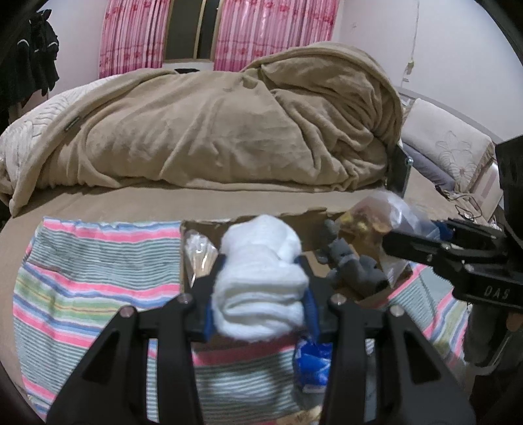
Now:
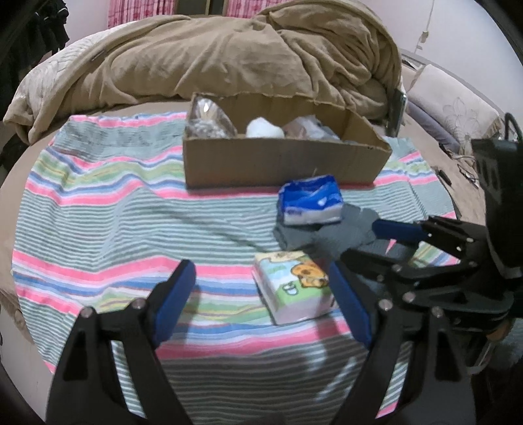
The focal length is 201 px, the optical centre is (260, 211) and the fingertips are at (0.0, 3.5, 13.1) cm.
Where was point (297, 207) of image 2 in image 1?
[317, 383]
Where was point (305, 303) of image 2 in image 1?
out of view
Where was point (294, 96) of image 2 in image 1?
[305, 210]
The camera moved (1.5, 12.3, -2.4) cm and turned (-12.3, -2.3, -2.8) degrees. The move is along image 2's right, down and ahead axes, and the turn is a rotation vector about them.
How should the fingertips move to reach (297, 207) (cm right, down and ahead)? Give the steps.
In image 1: (317, 383)
Lens distortion: too large to triangulate
Depth ≈ 17.0 cm
Right of the camera = (x − centre x) × depth / focal length = (297 − 260) × 17.0 / 201 = 3.1 cm
Down from the camera = (y − centre y) × depth / focal length = (207 − 211) × 17.0 / 201 = -0.3 cm
Offset = (right, down, depth) − fingertips = (3.1, -0.3, 17.0) − (0.0, 3.5, 13.1) = (3.1, -3.8, 3.9) cm
Between the fingers? no
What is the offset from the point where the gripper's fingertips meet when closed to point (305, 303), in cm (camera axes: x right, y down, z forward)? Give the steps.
In image 1: out of view, so can't triangulate
Depth ≈ 11.3 cm
Right of the camera ≈ 2.8 cm
Down from the camera ≈ 5.7 cm
Offset = (right, down, depth) − fingertips = (2.8, 5.7, 11.3) − (0.0, 3.5, 13.1) = (2.8, 2.2, -1.8) cm
Between the fingers? maybe
